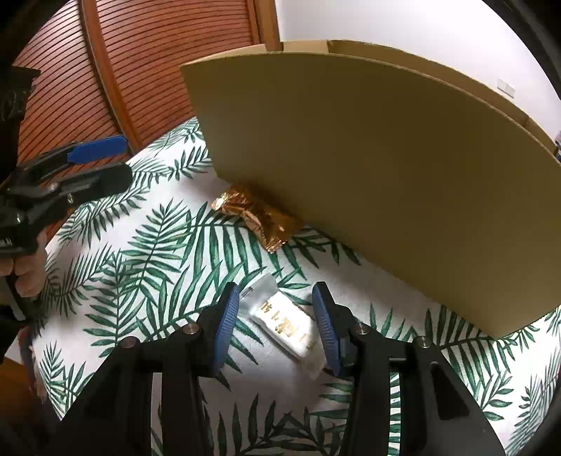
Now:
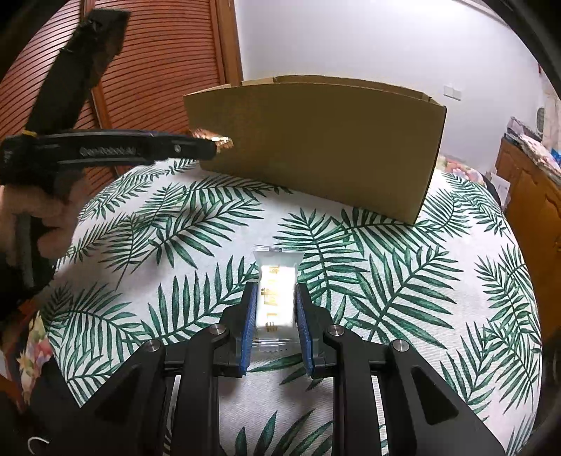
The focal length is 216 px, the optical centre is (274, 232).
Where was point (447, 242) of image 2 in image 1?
[516, 361]
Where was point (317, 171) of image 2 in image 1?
[414, 255]
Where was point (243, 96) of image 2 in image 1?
[293, 76]
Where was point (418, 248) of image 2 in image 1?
[489, 379]
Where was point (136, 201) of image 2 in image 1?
[125, 225]
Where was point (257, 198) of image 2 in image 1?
[303, 270]
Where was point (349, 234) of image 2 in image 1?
hidden
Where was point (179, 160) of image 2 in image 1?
[190, 151]
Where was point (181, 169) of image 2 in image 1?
[190, 171]
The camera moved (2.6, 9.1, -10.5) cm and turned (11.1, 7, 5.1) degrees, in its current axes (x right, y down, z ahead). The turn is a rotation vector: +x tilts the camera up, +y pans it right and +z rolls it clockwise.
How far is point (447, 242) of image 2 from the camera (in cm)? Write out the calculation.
Match in image 1: (516, 361)
Lens distortion: too large to triangulate
Depth by eye ≈ 16.9 cm
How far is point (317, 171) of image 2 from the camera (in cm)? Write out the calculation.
Match in image 1: (414, 255)
Lens distortion: too large to triangulate
Depth by eye ≈ 21.6 cm
